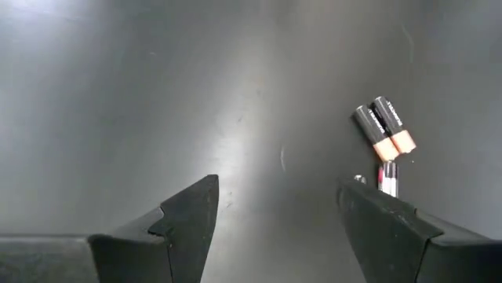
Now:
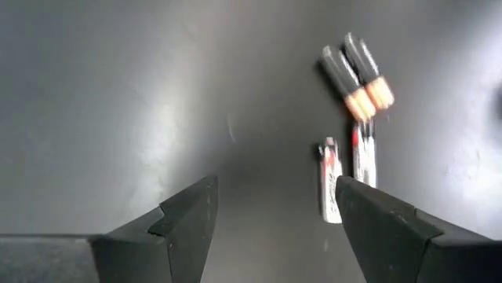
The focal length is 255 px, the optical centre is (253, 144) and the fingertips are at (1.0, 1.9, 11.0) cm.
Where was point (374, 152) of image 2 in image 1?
[396, 186]
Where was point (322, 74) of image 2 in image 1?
[356, 124]
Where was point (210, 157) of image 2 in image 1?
[265, 180]
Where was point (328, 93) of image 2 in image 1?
[360, 140]
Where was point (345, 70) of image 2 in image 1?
[373, 122]
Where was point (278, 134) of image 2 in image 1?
[317, 168]
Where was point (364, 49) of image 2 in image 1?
[389, 106]
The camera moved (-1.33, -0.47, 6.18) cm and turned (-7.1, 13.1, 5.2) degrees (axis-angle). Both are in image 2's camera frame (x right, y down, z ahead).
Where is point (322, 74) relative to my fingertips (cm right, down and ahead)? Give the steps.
Match in image 1: (356, 124)
Lens distortion: small
With the camera's turn undone = (356, 124) rotated by (7.1, -13.1, -5.2) degrees = (291, 88)
Disparity in x = 291 - 322 = -31 px
Pixels from centre = 291 - 253 = 38 px
Depth = (focal length × move right - pixels from centre × move ahead) / disparity = (255 × (-1.33) - 38 × 6.18) / (-31) = (-339.15 - 234.84) / (-31) = -573.99 / (-31) = 18.5 cm
Right of the camera = (x - centre x) × depth / focal length = (322 - 253) × 18.5 / 255 = 5.0 cm
Down from the camera = (y - centre y) × depth / focal length = (74 - 144) × 18.5 / 255 = -5.1 cm
From the fingertips = (right, down, depth) - fingertips = (5.0, -5.1, 18.5) - (1.0, 1.9, 11.0) = (4.0, -7.0, 7.5) cm
Between the fingers? no
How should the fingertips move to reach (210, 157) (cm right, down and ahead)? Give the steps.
Match in image 1: (265, 180)
Lens distortion: small
With the camera's turn undone = (265, 180) rotated by (7.1, -13.1, -5.2) degrees = (208, 150)
Disparity in y = 150 - 157 = -7 px, too small to triangulate
Depth by eye ≈ 18.6 cm
Right of the camera = (x - centre x) × depth / focal length = (210 - 253) × 18.6 / 255 = -3.1 cm
Down from the camera = (y - centre y) × depth / focal length = (157 - 144) × 18.6 / 255 = 0.9 cm
From the fingertips = (right, down, depth) - fingertips = (-3.1, 0.9, 18.6) - (1.0, 1.9, 11.0) = (-4.1, -1.0, 7.6) cm
Between the fingers? no
